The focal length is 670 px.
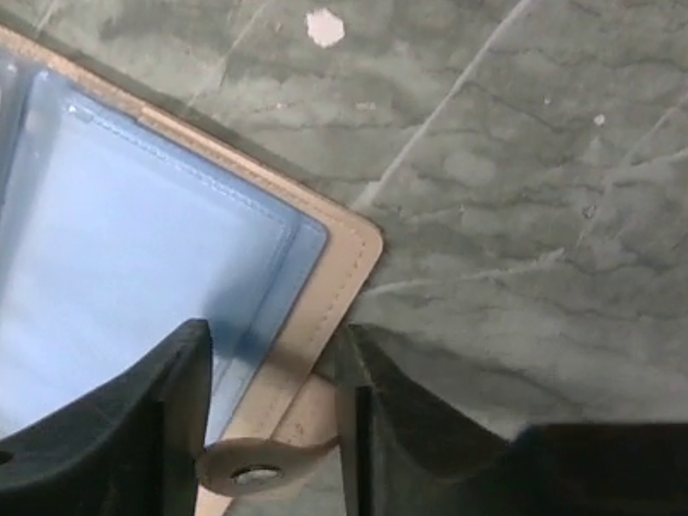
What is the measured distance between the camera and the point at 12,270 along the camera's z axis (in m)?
0.161

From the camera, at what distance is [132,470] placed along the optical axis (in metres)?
0.084

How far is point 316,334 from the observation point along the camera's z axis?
15.7cm

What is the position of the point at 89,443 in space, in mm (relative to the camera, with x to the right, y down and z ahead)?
(-31, 22, 79)

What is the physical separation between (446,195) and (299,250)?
3.4cm

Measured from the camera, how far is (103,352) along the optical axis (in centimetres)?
16.6

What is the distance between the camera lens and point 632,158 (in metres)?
0.133

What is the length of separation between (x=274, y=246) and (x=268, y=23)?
4.7cm

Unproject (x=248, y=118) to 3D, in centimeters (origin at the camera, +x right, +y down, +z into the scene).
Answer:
(-2.0, -2.9, 13.9)

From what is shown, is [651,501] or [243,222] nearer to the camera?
[651,501]

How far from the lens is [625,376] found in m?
0.151

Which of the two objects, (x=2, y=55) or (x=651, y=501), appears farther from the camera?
(x=2, y=55)

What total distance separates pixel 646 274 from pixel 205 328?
9.3 cm

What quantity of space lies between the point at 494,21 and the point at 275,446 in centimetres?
10.4

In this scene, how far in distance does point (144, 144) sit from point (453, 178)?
0.066m

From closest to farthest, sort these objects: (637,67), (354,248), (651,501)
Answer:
(651,501), (637,67), (354,248)

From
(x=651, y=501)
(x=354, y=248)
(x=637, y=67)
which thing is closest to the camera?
(x=651, y=501)

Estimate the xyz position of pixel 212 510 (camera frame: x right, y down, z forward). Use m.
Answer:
(-0.035, 0.067, 0.177)

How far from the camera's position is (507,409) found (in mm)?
158

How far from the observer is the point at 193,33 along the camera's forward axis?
0.134 m

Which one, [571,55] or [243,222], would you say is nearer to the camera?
[571,55]

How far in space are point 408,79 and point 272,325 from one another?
0.064m

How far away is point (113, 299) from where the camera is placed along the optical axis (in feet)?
0.527
